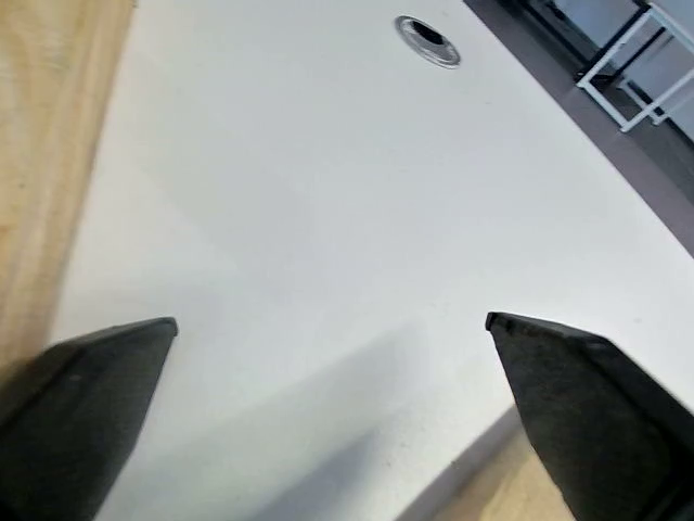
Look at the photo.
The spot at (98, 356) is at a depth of 6.6 cm.
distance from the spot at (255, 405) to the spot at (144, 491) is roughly 3.5 cm
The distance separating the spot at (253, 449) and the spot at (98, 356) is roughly 5.5 cm.
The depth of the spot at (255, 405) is 10.8 cm.
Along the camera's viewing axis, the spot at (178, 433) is 9.7 cm out.
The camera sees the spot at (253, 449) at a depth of 10.2 cm.
